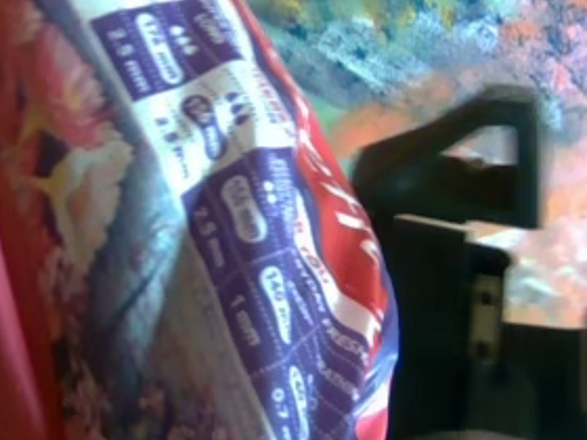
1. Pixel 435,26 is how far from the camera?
0.876 metres
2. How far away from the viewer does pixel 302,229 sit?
0.075 metres
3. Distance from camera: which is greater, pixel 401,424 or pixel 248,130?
Pixel 401,424
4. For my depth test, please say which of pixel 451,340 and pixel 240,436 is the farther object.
Pixel 451,340
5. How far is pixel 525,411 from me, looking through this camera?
0.243 metres
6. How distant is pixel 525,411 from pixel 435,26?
0.704 metres
